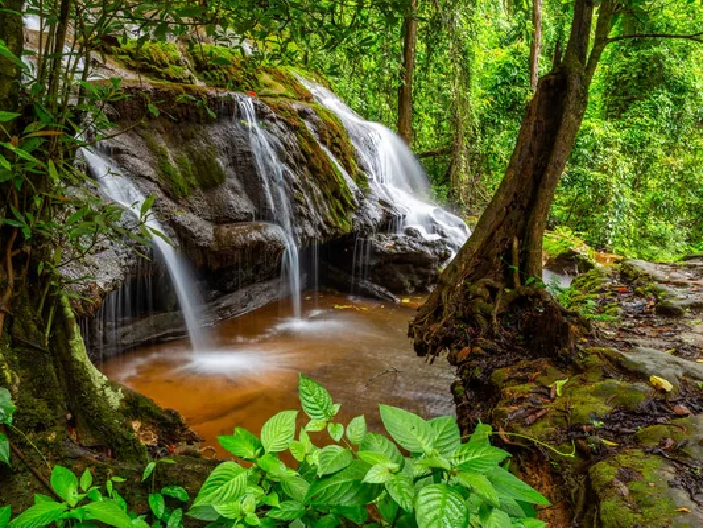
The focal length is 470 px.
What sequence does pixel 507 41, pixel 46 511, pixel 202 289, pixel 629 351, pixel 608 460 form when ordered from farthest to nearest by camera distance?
pixel 507 41
pixel 202 289
pixel 629 351
pixel 608 460
pixel 46 511

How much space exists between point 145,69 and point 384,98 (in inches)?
263

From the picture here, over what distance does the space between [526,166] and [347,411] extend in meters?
2.67

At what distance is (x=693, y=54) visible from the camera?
43.3ft

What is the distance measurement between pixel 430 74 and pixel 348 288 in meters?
6.26

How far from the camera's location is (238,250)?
5955mm

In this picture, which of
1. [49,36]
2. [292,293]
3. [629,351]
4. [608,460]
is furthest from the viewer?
[292,293]

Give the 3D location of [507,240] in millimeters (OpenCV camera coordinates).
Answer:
(1256, -186, 3829)

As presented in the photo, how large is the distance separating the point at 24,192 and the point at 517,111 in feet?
43.7

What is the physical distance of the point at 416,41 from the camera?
11.4 metres

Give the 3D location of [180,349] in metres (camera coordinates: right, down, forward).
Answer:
(-2.03, 1.01, 5.59)

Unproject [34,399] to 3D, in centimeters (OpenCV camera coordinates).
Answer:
(-121, 51, 179)

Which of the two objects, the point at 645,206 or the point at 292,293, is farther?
the point at 645,206

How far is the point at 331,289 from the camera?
840 centimetres

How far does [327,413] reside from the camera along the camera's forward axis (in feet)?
4.63

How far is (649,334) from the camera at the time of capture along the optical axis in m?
3.70

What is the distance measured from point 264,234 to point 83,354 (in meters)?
4.23

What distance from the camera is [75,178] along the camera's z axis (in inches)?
76.8

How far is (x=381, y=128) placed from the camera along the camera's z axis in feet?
36.4

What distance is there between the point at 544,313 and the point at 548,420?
93 centimetres

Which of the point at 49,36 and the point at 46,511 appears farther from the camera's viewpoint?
the point at 49,36

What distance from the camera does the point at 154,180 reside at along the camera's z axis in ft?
18.1

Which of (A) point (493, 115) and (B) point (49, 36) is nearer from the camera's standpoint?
(B) point (49, 36)
